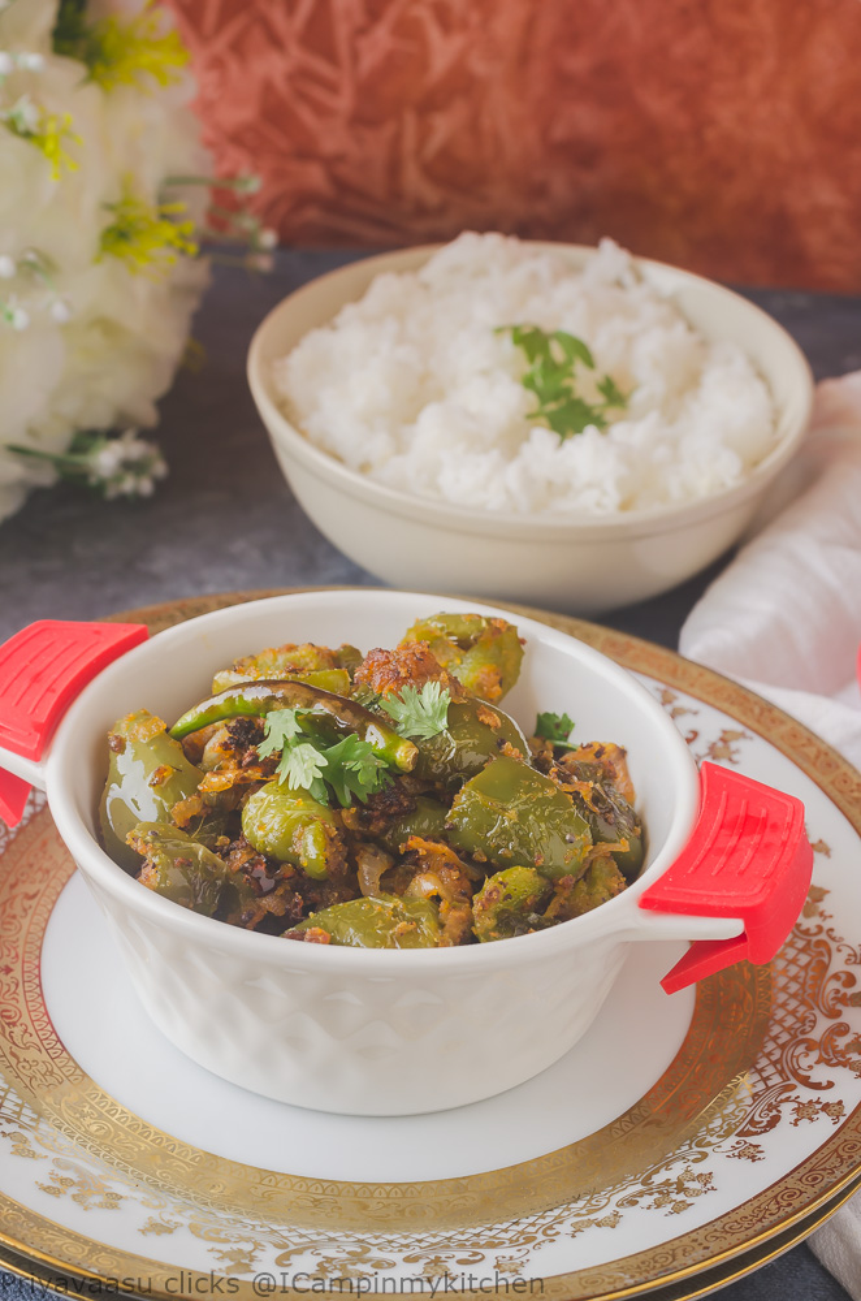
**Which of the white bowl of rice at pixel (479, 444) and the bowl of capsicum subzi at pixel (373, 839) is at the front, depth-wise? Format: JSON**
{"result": "bowl of capsicum subzi"}

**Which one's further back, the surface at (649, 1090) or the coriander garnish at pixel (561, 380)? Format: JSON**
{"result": "coriander garnish at pixel (561, 380)"}

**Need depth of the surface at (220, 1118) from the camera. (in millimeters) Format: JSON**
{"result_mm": 397}

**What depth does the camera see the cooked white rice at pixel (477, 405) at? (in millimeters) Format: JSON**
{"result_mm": 565}

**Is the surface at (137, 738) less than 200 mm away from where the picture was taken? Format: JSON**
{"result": false}

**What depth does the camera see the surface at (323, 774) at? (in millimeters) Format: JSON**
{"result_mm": 399}

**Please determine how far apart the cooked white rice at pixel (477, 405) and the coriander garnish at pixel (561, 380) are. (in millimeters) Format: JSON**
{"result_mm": 26}

